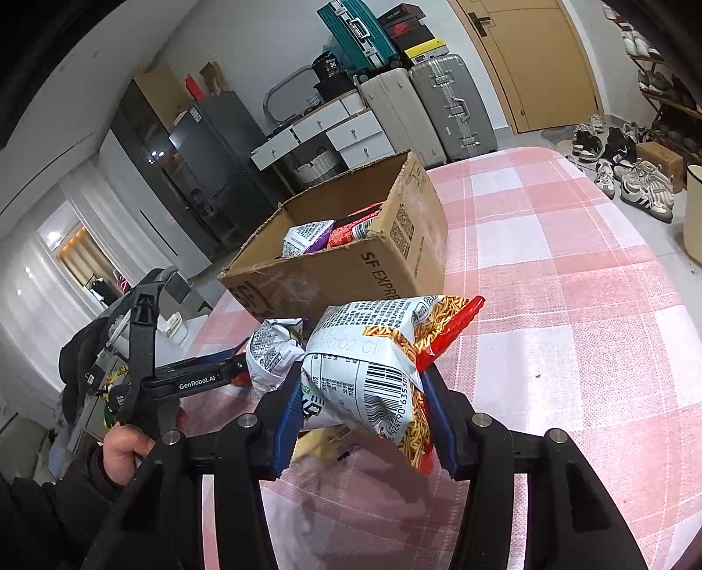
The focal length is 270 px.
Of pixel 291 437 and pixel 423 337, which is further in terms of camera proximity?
pixel 423 337

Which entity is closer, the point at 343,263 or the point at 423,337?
the point at 423,337

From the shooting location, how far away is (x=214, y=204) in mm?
2273

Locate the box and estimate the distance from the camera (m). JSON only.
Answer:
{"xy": [352, 266], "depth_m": 0.167}

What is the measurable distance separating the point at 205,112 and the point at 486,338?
244.5 cm

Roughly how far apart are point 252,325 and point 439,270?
0.28 meters

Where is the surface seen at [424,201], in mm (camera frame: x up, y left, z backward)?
(88, -53, -216)

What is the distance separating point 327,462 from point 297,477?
0.100ft

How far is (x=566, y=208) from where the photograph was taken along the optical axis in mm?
223

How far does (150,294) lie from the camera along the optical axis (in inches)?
7.12

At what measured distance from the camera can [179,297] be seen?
160.4cm

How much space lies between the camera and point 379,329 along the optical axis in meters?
0.10

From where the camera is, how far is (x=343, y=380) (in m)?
0.09

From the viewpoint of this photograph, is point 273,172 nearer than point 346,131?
No

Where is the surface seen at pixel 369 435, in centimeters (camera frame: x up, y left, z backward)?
(-9.2, -0.5, -17.3)

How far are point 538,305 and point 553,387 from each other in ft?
0.23

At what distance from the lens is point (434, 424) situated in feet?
0.28

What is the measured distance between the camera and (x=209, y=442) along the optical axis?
0.07 metres
